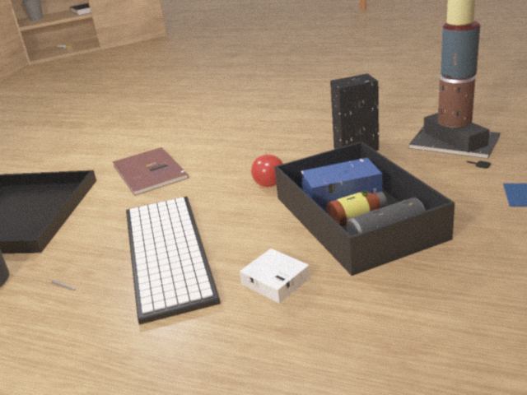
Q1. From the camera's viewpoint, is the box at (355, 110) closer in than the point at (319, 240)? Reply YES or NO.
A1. NO

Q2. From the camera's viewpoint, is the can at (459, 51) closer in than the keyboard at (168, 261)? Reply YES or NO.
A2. NO

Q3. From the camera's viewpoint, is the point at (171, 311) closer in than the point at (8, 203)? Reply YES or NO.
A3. YES

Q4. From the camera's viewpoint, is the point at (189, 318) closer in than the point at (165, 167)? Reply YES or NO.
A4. YES

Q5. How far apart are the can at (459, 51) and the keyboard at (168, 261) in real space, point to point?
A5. 0.72 m

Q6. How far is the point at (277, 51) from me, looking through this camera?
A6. 2.14 m

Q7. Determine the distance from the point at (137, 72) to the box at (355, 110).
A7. 1.11 m

